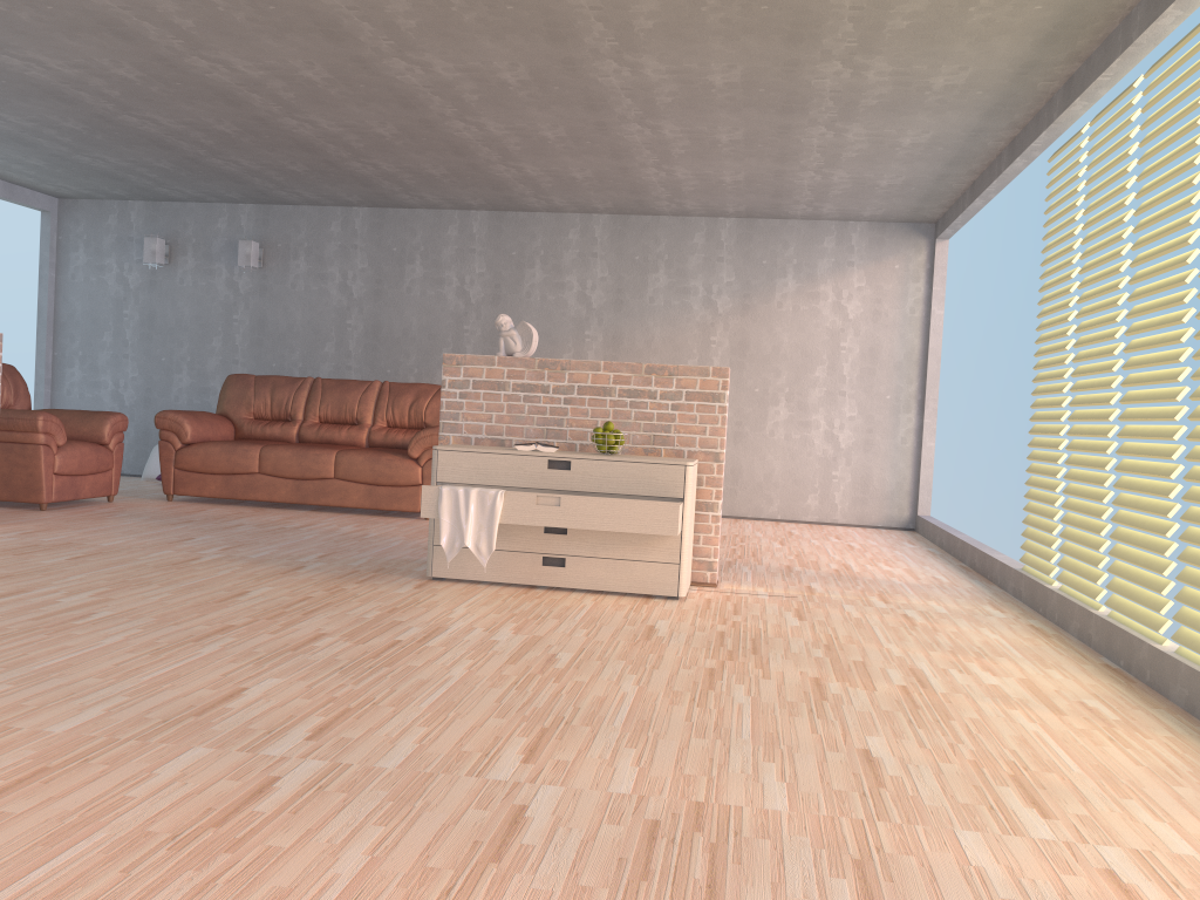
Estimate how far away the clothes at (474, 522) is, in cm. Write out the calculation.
Edge pixels: (485, 487), (485, 570)
True span: about 35.8 cm
Apparent span = 570 - 487 = 83 px
Focal length: about 1040 px
Depth = focal length * true span / apparent span = 1040 * 35.8 / 83 = 448.6 cm
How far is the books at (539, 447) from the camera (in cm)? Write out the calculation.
Edge pixels: (513, 445), (558, 448)
True span: about 21.1 cm
Apparent span = sqrt((558 - 513)^2 + (448 - 445)^2) = 45 px
Depth = focal length * true span / apparent span = 1040 * 21.1 / 45 = 487.6 cm
